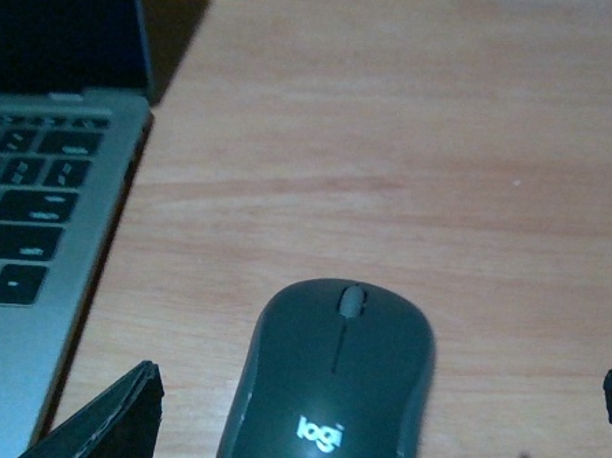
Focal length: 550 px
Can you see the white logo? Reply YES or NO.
YES.
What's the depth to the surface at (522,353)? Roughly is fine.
I'd say 196 mm.
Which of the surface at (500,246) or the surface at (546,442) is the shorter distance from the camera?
The surface at (546,442) is the nearer one.
